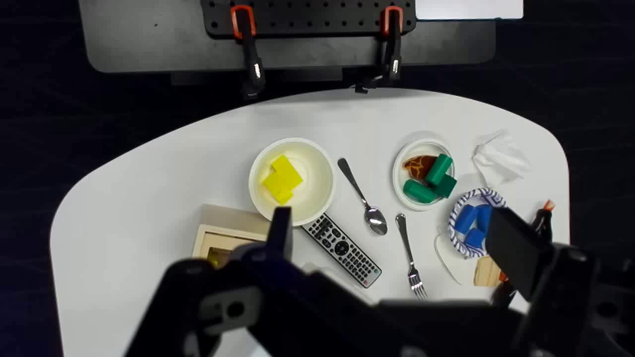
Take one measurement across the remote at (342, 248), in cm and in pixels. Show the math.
Physical size ≈ 4.9 cm
Edges: (333, 257), (351, 240)
Size in pixels = √((351 - 333)² + (257 - 240)²) = 25 px
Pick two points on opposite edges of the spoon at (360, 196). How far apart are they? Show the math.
Physical size ≈ 17.9 cm
Edges: (338, 160), (384, 234)
Size in pixels = √((384 - 338)² + (234 - 160)²) = 87 px
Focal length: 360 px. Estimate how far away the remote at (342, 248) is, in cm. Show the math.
Depth = focal length · physical size / size in pixels = 360 · 4.9 / 25 = 70.6 cm
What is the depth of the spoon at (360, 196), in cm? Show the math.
Depth = focal length · physical size / size in pixels = 360 · 17.9 / 87 = 74.1 cm
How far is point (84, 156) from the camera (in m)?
1.250
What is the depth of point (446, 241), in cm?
79.4
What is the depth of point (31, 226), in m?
1.239
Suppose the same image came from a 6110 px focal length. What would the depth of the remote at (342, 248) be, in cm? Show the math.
Depth = focal length · physical size / size in pixels = 6110 · 4.9 / 25 = 1197.6 cm
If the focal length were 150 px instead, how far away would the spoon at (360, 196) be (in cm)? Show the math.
Depth = focal length · physical size / size in pixels = 150 · 17.9 / 87 = 30.9 cm
